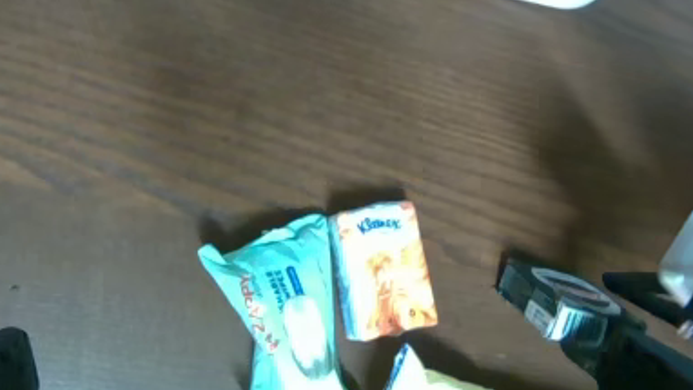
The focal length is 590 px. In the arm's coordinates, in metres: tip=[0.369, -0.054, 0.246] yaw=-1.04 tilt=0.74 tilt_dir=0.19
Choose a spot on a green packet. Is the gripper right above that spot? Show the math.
Green packet: pixel (273, 274)
Where the gripper would land: (178, 315)
Error right in the image: about 0.045 m
Error up in the image: about 0.023 m
Image right, in the arm's axes = (cos(yaw), sin(yaw)) = (cos(-1.04), sin(-1.04)) = (0.506, -0.862)
Image up, in the arm's axes = (-sin(yaw), cos(yaw)) = (0.862, 0.506)
Move = error right * image right + error up * image up = 0.045 * (0.506, -0.862) + 0.023 * (0.862, 0.506) = (0.043, -0.027) m
Target = tip + move = (0.369, -0.054) + (0.043, -0.027) = (0.412, -0.081) m
Distance to move = sqrt(0.043^2 + (-0.027)^2) = 0.051 m
Lined up (within 0.02 m)? 0.051 >= 0.02, so no
